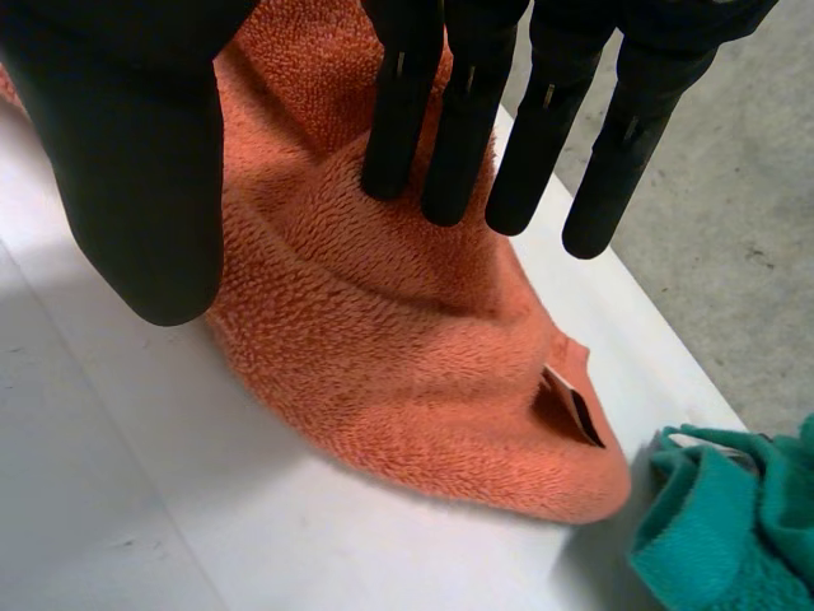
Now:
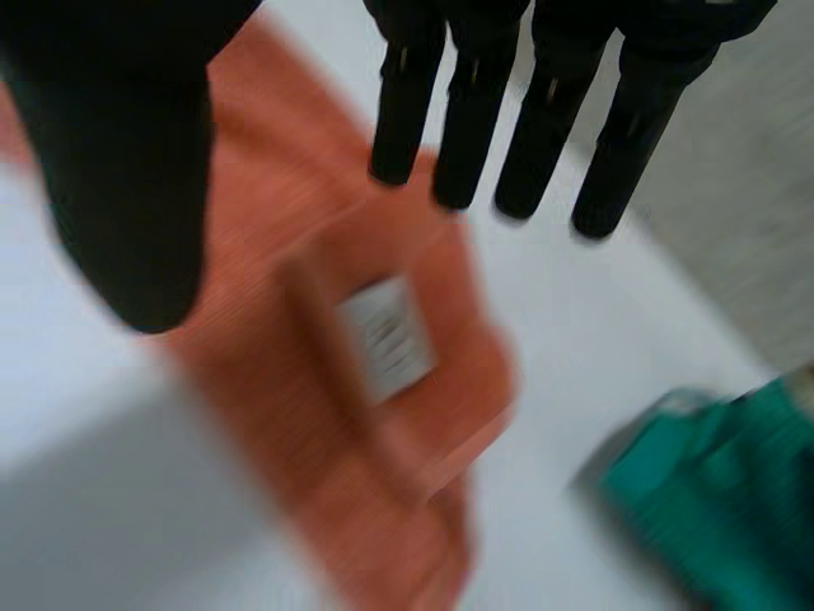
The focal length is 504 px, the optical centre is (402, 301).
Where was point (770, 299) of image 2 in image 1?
[743, 337]
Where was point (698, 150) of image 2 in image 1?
[676, 162]
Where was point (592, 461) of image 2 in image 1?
[586, 525]
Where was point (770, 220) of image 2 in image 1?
[749, 246]
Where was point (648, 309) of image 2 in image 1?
[623, 331]
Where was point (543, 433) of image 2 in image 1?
hidden
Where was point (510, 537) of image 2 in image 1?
out of view
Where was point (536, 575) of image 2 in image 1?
out of view
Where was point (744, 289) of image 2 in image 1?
[716, 324]
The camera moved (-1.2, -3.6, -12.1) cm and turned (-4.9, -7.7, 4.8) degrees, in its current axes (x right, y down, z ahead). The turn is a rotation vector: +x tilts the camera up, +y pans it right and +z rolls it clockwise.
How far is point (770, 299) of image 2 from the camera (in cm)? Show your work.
Match in image 1: (743, 337)
Lens distortion: small
With the camera's turn undone = (743, 337) rotated by (4.9, 7.7, -4.8) degrees = (852, 261)
Shift in x = 852 - 770 = 82 px
Pixels from centre = 852 - 402 = 450 px
Depth = (focal length · move right - pixels from centre · move ahead) / shift = (504 · (-1.2) - 450 · (-12.1)) / 82 = (-604.8 - (-5445)) / 82 = 4840.2 / 82 = 59.0 cm
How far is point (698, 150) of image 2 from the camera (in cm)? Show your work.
Match in image 1: (676, 162)
Lens distortion: small
With the camera's turn undone = (676, 162) rotated by (4.9, 7.7, -4.8) degrees = (765, 71)
Shift in y = 71 - 150 = -79 px
Pixels from centre = 71 - 301 = -230 px
Depth = (focal length · move down - pixels from centre · move ahead) / shift = (504 · (-3.6) - (-230) · (-12.1)) / (-79) = (-1814.4 - 2783) / (-79) = -4597.4 / (-79) = 58.2 cm
